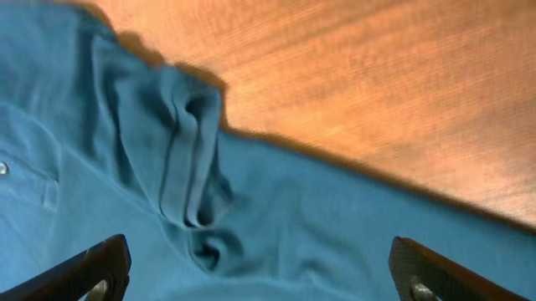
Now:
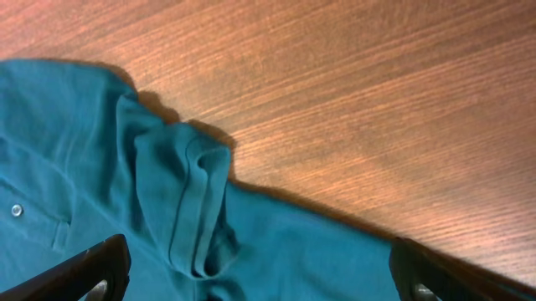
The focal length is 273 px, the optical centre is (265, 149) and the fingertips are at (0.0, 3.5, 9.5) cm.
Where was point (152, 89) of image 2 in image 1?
[131, 28]
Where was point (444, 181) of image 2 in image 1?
[455, 122]
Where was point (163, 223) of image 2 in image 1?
[152, 173]
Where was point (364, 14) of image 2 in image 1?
out of view
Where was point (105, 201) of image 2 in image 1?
[90, 153]
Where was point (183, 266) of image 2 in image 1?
[176, 217]
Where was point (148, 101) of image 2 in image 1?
[128, 41]
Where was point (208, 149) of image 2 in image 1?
[197, 92]
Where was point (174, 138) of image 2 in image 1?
[159, 82]
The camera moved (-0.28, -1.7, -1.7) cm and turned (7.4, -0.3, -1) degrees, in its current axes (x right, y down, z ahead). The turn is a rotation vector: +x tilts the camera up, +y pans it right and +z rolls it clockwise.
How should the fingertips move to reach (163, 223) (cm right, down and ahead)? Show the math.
Match in image 1: (152, 173)
Lens distortion: small
Corrected for the turn = (152, 173) rotated by (-7.4, 0.3, 1) degrees = (151, 207)
Shift in y = 207 - 223 = -16 px
Pixels from centre = 207 - 149 = 58 px
Depth = (focal length * move down - pixels from centre * move ahead) / shift = (273 * (-1.7) - 58 * (-1.7)) / (-16) = (-464.1 - (-98.6)) / (-16) = -365.5 / (-16) = 22.8 cm
Right of the camera = (x - centre x) * depth / focal length = (163 - 265) * 22.8 / 273 = -8.5 cm
Down from the camera = (y - centre y) * depth / focal length = (223 - 149) * 22.8 / 273 = 6.2 cm
From the fingertips = (right, down, depth) - fingertips = (-8.5, 6.2, 22.8) - (0.0, 3.5, 9.5) = (-8.5, 2.7, 13.3) cm
Between the fingers? no
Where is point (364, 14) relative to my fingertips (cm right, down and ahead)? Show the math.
Match in image 1: out of view, so can't triangulate
Estimated depth ~ 20.8 cm
Right of the camera ~ 7.7 cm
Down from the camera ~ -10.4 cm
From the fingertips = (right, down, depth) - fingertips = (7.7, -10.4, 20.8) - (0.0, 3.5, 9.5) = (7.7, -13.9, 11.3) cm
Between the fingers? no
